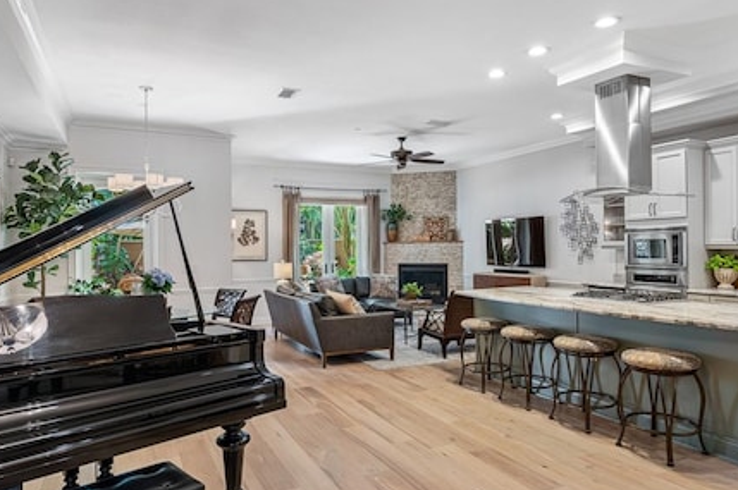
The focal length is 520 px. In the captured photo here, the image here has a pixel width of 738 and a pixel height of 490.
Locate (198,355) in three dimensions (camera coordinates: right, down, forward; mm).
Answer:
(-738, 480, 2313)

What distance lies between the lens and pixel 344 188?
1036 centimetres

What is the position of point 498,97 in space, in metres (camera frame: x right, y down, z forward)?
(1.42, -1.62, 5.67)

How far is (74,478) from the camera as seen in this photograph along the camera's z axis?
2.60m

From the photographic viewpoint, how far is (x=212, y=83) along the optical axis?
17.0 feet

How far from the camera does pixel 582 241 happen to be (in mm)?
7467

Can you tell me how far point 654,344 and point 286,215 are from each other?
23.3ft

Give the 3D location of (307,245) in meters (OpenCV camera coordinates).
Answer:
(-1.18, 0.00, 10.18)

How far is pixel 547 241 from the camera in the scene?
8115 millimetres

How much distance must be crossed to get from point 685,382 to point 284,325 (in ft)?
16.2

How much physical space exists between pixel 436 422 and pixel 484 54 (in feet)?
9.97

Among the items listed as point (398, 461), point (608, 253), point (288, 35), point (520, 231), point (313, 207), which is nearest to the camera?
point (398, 461)

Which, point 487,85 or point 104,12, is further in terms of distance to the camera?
point 487,85

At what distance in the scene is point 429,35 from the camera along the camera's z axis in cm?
398

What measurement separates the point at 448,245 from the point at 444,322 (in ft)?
13.6

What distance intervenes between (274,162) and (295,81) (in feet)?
15.3

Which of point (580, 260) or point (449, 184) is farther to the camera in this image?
point (449, 184)

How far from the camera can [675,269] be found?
563 centimetres

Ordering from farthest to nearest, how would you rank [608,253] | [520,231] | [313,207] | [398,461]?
[313,207] → [520,231] → [608,253] → [398,461]

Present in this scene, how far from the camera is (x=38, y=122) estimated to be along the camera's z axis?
18.4 feet

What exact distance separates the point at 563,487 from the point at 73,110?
6.36m

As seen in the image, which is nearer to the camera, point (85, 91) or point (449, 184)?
point (85, 91)

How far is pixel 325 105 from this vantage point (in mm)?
6010
